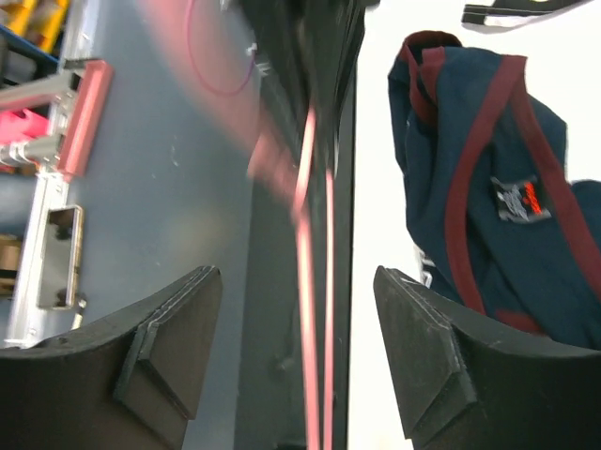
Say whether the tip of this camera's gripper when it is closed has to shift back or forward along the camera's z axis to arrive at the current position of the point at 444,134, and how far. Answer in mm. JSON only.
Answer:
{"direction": "forward", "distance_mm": 146}

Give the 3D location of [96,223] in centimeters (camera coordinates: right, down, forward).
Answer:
(-32.5, 0.0, 59.0)

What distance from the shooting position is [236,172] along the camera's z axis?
1.651ft

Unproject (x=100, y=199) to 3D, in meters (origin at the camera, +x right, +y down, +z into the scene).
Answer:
(-0.321, -0.040, 0.597)

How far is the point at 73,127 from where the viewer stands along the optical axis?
2.047ft

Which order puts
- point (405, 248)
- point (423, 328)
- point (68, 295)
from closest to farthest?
point (423, 328)
point (405, 248)
point (68, 295)

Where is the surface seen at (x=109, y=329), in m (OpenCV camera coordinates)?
(-0.043, 0.024, 0.083)

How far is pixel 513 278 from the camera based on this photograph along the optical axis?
0.928ft

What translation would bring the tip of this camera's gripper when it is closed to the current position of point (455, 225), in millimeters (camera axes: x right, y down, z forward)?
(133, -17, 156)

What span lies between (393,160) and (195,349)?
351mm

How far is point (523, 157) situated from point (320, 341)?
27.1cm

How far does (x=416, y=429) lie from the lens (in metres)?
0.103

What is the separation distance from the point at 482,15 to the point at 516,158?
18.9 centimetres

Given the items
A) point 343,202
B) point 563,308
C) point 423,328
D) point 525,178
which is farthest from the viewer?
point 343,202

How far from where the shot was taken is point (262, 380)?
0.430 m

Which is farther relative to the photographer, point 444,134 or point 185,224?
point 185,224

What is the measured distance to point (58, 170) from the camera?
61.7 centimetres

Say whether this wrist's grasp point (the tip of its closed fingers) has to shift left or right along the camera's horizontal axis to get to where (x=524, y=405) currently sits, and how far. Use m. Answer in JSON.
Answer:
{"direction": "right", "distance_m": 0.037}

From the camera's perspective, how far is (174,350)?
0.325 feet

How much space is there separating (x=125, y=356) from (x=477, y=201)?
299mm

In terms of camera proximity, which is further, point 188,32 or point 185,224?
point 188,32

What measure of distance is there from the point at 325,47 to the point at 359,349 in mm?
330

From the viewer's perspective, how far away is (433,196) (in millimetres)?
307

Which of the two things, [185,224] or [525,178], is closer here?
[525,178]

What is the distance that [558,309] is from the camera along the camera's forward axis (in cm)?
26.9

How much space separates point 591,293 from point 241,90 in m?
0.461

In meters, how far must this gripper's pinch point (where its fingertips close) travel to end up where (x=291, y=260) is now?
0.297
